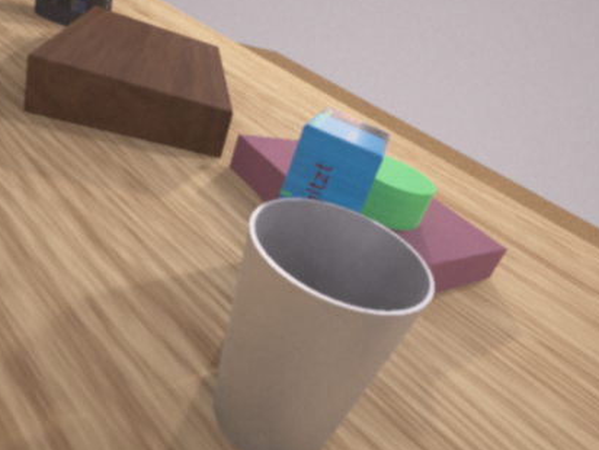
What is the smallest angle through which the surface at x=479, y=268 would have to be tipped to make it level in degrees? 90
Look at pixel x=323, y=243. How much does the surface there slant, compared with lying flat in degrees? 85
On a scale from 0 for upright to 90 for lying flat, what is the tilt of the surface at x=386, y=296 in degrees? 5
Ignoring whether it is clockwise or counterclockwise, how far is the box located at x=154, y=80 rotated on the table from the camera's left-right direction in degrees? 79
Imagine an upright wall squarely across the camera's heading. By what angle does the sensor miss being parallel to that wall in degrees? 27
